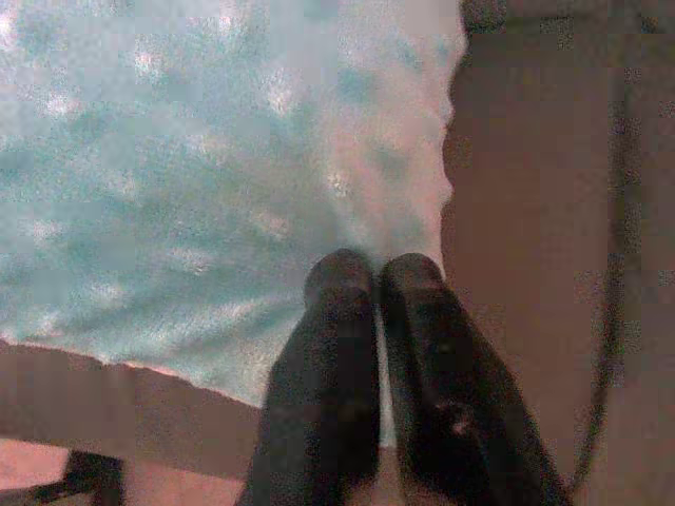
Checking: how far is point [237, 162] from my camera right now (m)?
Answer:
approx. 0.092m
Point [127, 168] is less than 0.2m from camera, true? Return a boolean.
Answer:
true
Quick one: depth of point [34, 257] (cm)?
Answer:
approx. 10.6cm
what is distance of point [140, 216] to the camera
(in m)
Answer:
approx. 0.097m
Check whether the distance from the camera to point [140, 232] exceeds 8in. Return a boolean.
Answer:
false
